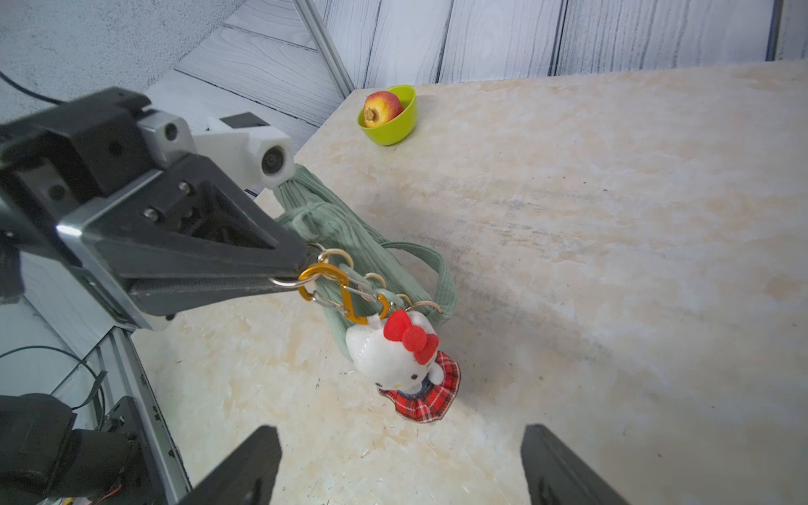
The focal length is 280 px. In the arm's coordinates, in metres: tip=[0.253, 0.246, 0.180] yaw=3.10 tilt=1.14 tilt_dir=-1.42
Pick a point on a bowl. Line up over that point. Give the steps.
Bowl: at (388, 134)
Spot straight below the gripper: (482, 464)
Offset right in the picture: about -0.076 m
Offset up in the picture: about 0.414 m
Picture right, in the arm's axes = (cos(yaw), sin(yaw)) = (cos(3.10), sin(3.10)) = (-0.999, 0.042)
Picture up, in the arm's axes = (-sin(yaw), cos(yaw)) = (-0.042, -0.999)
Move = offset right * picture right + offset up * picture up = -0.076 * (-0.999, 0.042) + 0.414 * (-0.042, -0.999) = (0.059, -0.417) m
New position = tip + move = (0.253, 0.246) + (0.059, -0.417) = (0.312, -0.171) m
Length of the move = sqrt(0.059^2 + (-0.417)^2) = 0.421 m
Lined up before moving (within 0.02 m)? 0.421 >= 0.02, so no
